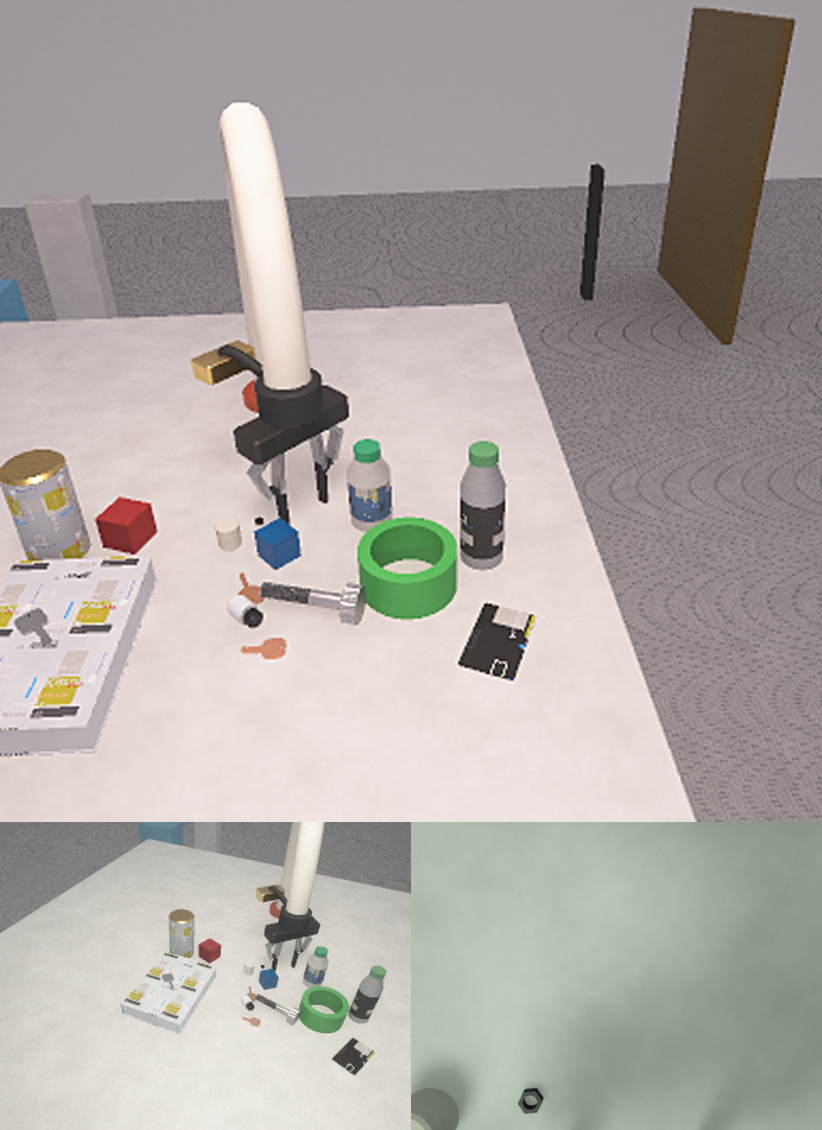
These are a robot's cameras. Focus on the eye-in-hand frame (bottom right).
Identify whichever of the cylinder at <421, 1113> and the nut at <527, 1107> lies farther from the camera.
The nut.
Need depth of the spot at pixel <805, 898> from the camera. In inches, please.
6.9in.
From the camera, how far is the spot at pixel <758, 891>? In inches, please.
6.8in.
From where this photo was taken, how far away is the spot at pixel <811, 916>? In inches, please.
6.9in.
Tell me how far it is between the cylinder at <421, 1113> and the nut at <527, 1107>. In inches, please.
1.7in.
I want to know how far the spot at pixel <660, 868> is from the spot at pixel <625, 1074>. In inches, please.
3.7in.
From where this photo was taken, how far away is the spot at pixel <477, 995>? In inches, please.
6.4in.
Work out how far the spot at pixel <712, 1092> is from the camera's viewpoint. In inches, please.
6.8in.
